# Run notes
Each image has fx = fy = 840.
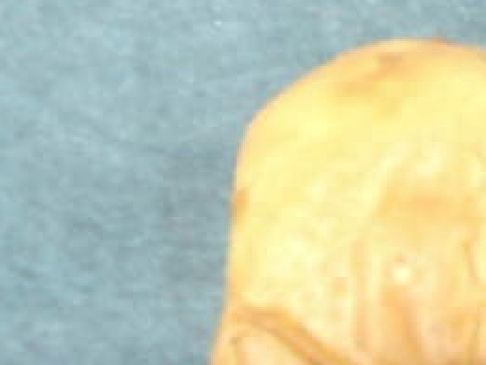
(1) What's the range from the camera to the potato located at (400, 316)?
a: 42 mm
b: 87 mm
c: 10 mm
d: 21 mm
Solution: b: 87 mm
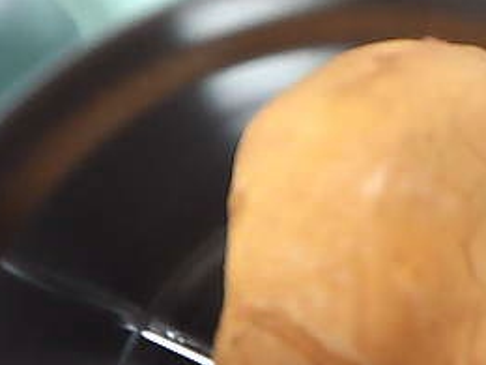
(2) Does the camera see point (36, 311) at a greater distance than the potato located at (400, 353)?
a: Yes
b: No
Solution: a: Yes
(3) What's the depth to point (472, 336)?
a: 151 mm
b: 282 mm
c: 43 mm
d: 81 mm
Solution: d: 81 mm
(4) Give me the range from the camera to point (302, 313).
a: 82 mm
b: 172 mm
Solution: a: 82 mm
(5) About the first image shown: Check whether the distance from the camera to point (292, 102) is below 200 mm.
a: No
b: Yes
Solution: b: Yes
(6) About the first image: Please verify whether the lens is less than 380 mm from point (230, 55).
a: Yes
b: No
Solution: a: Yes
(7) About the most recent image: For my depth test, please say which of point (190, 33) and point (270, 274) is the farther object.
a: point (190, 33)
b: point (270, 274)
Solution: a: point (190, 33)
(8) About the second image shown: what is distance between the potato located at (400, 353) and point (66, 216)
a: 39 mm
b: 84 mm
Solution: b: 84 mm
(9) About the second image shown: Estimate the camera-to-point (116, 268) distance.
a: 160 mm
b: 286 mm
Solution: a: 160 mm
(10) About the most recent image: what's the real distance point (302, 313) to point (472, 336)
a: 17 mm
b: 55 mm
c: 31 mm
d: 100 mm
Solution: a: 17 mm
